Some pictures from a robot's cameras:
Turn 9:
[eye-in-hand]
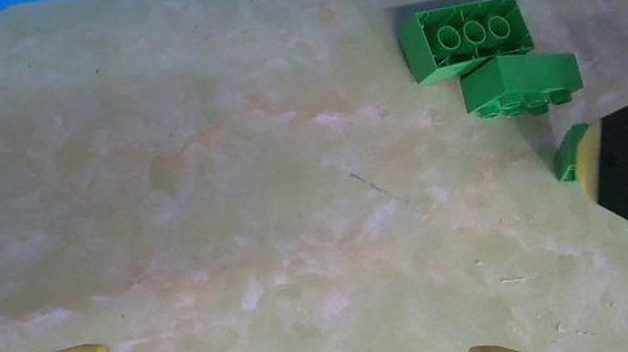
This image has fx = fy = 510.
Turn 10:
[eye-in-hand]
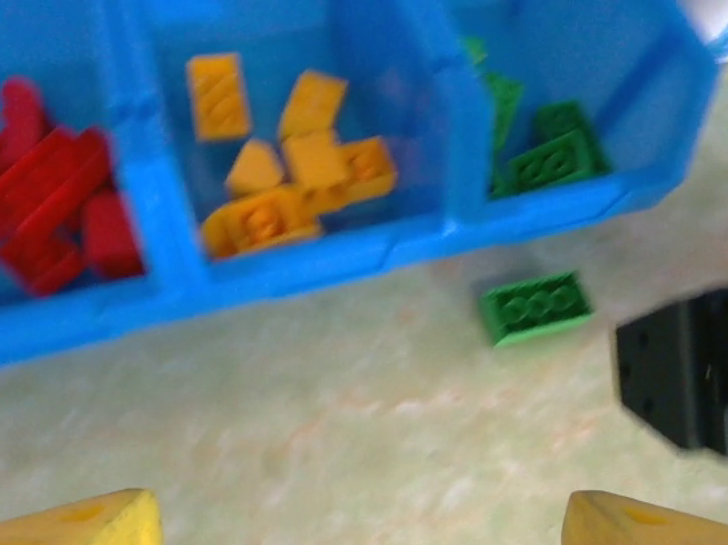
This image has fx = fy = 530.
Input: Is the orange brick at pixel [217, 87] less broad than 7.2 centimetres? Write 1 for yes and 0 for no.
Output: 1
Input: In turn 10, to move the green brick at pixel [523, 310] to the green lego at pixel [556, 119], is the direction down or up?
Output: up
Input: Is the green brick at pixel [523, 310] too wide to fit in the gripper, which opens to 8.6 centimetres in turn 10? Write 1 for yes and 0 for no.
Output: 0
